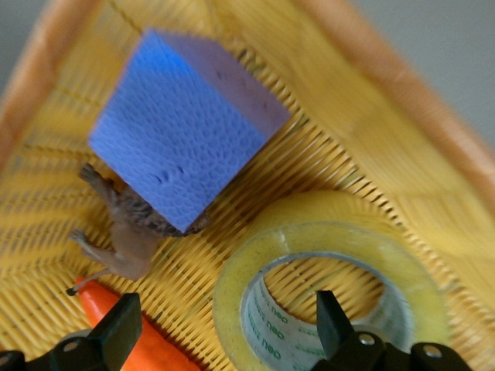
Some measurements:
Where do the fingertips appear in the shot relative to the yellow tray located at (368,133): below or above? below
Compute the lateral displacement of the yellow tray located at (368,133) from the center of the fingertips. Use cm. right 5.9 centimeters
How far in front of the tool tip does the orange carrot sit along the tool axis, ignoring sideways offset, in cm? 3.8 centimeters
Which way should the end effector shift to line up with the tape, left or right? right
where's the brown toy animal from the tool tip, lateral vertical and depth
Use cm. left 5.4 centimeters / up 3.3 centimeters / forward 1.5 centimeters
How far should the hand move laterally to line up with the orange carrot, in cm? left 5.7 centimeters
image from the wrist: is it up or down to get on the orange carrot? down
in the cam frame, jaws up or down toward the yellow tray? up
